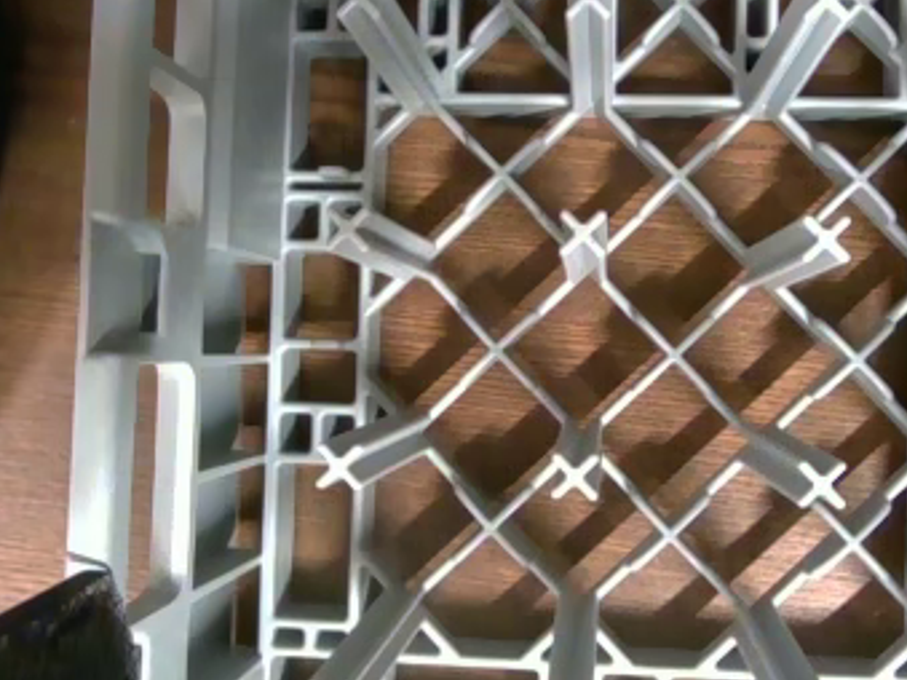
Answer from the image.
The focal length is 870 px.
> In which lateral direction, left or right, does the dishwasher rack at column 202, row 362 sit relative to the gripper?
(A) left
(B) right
A
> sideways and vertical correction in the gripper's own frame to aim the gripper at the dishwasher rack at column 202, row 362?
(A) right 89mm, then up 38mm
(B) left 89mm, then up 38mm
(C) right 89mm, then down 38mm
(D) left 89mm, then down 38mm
D
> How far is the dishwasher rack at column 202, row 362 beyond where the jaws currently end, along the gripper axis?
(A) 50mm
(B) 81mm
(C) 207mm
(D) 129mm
D
